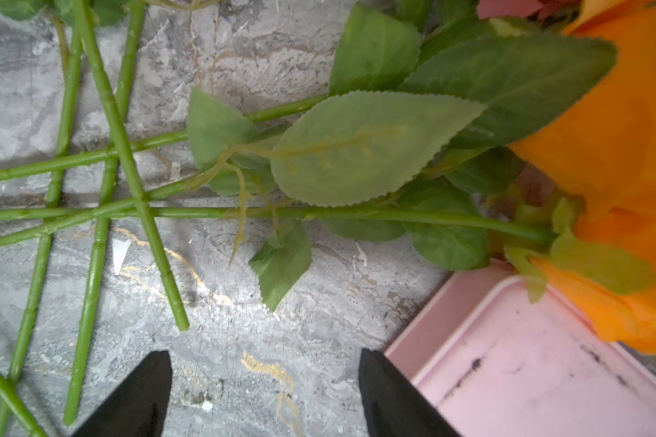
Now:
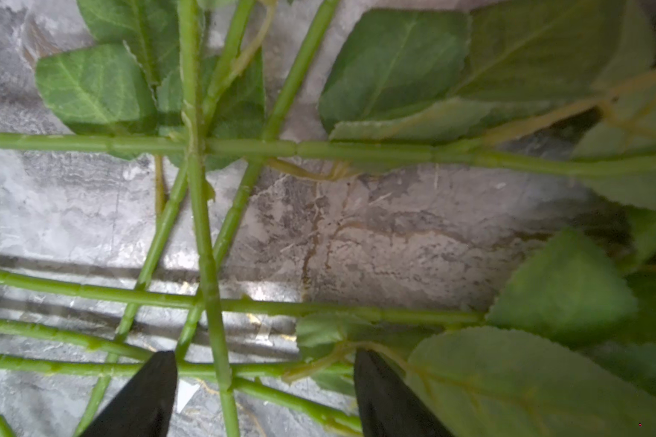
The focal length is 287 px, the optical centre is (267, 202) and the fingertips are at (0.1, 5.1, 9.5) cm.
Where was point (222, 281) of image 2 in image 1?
[129, 127]
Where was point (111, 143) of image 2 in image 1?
out of view
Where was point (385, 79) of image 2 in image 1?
out of view
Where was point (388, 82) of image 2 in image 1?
out of view
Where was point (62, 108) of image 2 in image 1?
out of view
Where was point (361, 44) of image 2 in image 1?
out of view
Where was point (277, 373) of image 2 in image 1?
[182, 186]
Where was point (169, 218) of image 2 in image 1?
[74, 71]
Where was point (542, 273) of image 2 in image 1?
[353, 35]
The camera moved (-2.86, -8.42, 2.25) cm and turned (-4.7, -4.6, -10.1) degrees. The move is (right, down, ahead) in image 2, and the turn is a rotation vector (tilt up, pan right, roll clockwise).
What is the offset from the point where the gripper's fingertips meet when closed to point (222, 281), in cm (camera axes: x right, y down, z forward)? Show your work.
Match in image 1: (129, 127)
Lens distortion: small
With the camera's turn undone = (129, 127) rotated by (4.7, 4.6, 10.1) degrees = (170, 83)
Disparity in y = 83 − 281 = -198 px
Pixels from centre = 83 − 202 = -119 px
Depth = (focal length × move down − pixels from centre × move ahead) ÷ disparity = (287 × (-8.42) − (-119) × 2.25) ÷ (-198) = (-2416.54 − (-267.75)) ÷ (-198) = -2148.79 ÷ (-198) = 10.9 cm
Right of the camera ≈ -1.7 cm
Down from the camera ≈ 2.8 cm
From the fingertips = (right, down, depth) − fingertips = (-1.7, 2.8, 10.9) − (0.1, 5.1, 9.5) = (-1.8, -2.3, 1.4) cm
Would closing now pinch that exact spot? no
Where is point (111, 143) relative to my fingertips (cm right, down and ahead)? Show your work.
Match in image 1: out of view, so can't triangulate
Estimated depth ≈ 9.2 cm
Right of the camera = (x − centre x) × depth ÷ focal length = (111 − 267) × 9.2 ÷ 287 = -5.0 cm
Down from the camera = (y − centre y) × depth ÷ focal length = (143 − 202) × 9.2 ÷ 287 = -1.9 cm
From the fingertips = (right, down, depth) − fingertips = (-5.0, -1.9, 9.2) − (0.1, 5.1, 9.5) = (-5.1, -7.0, -0.3) cm
Would closing now pinch that exact spot? no
